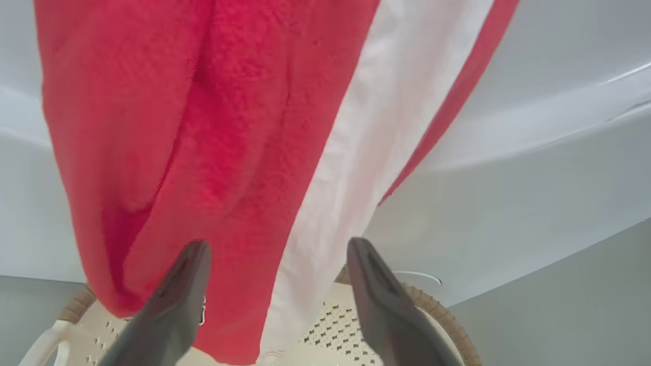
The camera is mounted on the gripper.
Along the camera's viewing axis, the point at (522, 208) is 221 millimeters out.
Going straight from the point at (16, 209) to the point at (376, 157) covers 213 millimeters.
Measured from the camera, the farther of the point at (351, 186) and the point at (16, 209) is the point at (16, 209).
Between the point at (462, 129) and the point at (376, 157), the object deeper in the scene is the point at (462, 129).
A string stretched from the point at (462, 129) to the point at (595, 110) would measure 52 millimeters.
